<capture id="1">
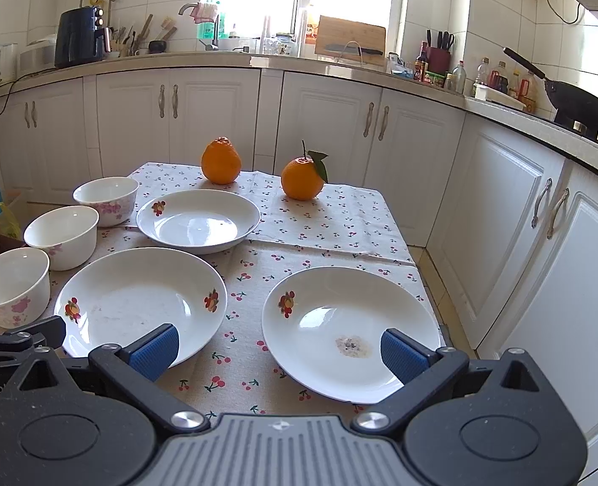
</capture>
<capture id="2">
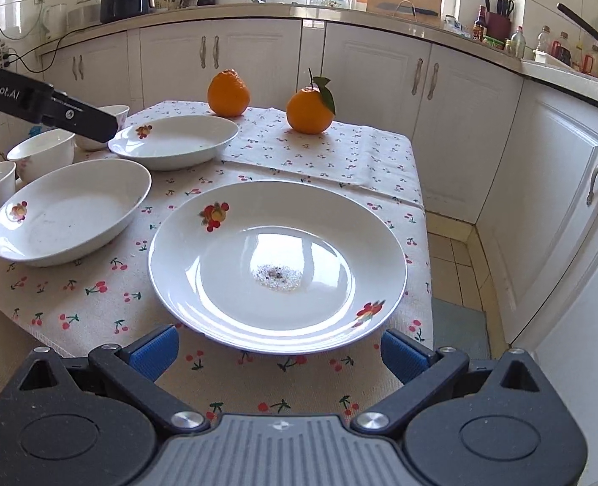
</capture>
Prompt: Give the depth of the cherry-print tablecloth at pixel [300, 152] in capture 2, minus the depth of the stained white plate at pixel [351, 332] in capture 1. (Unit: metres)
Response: 0.13 m

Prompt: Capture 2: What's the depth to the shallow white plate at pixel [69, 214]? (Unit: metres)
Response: 0.27 m

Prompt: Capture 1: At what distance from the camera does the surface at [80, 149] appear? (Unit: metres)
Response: 1.22 m

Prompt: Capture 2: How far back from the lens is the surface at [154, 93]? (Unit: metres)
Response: 1.25 m

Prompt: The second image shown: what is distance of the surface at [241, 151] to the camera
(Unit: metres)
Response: 0.43 m

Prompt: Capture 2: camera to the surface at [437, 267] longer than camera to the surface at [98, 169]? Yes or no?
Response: yes

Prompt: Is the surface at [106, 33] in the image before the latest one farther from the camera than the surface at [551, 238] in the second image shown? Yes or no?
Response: yes

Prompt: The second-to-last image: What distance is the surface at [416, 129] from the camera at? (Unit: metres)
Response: 1.17 m

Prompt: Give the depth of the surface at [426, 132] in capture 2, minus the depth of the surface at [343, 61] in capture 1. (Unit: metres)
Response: -0.30 m

